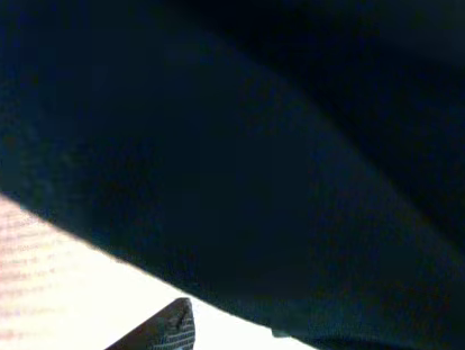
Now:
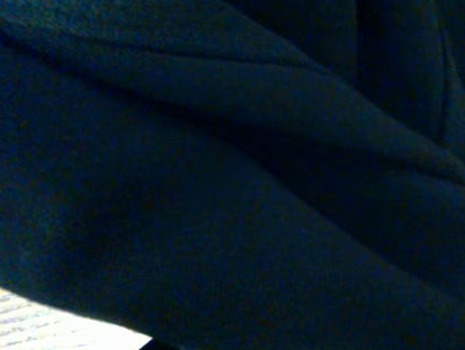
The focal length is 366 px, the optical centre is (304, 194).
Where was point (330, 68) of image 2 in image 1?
out of view
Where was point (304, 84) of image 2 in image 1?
out of view
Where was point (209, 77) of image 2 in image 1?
out of view
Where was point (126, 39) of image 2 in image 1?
out of view
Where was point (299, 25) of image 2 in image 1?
out of view
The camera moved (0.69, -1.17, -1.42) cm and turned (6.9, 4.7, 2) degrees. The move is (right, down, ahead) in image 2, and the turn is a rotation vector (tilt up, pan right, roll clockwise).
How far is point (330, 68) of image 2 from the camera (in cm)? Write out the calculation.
Same point in image 1: out of view, so can't triangulate
Estimated depth ~ 7.9 cm
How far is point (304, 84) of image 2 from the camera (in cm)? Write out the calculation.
Same point in image 1: out of view, so can't triangulate
Estimated depth ~ 7.4 cm
